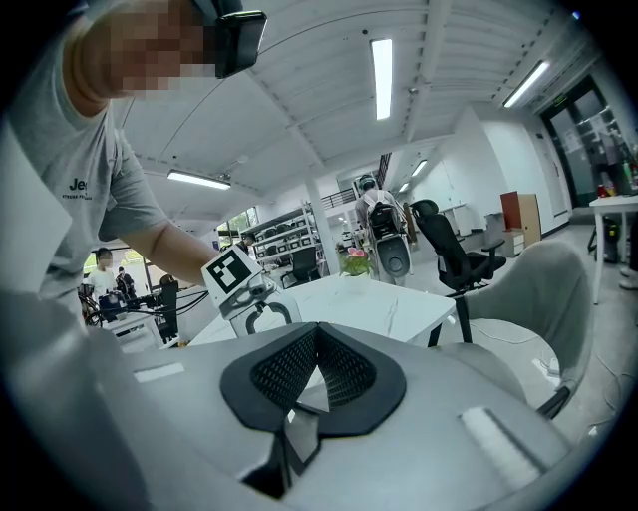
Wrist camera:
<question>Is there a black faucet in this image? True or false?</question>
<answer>false</answer>
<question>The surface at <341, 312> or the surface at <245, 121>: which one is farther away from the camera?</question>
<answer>the surface at <245, 121></answer>
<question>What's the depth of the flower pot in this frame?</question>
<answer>1.6 feet</answer>
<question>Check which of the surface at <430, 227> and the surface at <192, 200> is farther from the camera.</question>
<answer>the surface at <192, 200></answer>
